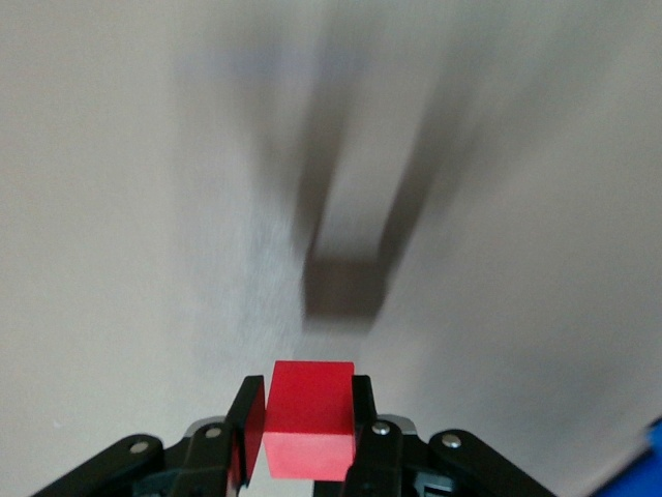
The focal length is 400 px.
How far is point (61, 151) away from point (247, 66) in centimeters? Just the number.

9.0

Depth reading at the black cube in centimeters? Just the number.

no black cube in this image

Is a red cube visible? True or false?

true

